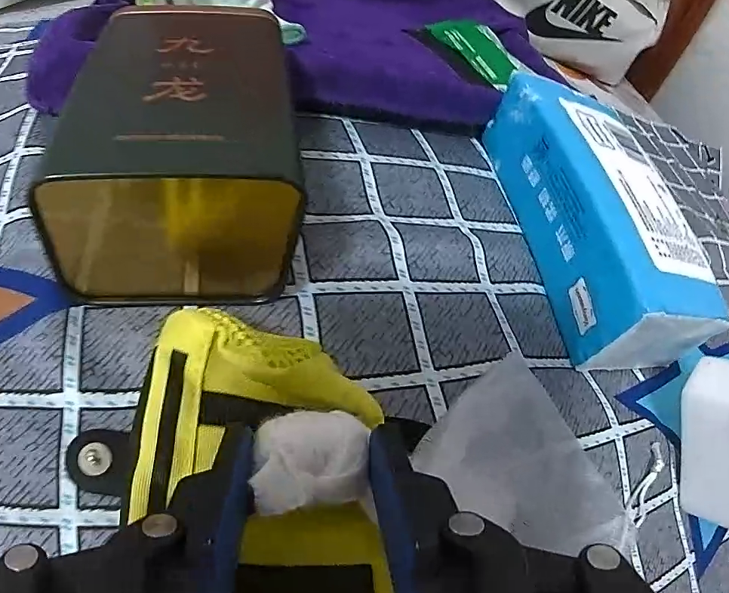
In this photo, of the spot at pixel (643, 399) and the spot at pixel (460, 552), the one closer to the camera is the spot at pixel (460, 552).
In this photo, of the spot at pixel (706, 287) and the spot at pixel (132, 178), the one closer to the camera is the spot at pixel (132, 178).
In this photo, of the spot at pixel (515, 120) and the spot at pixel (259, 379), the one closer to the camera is the spot at pixel (259, 379).
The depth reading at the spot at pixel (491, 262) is 0.217 m.
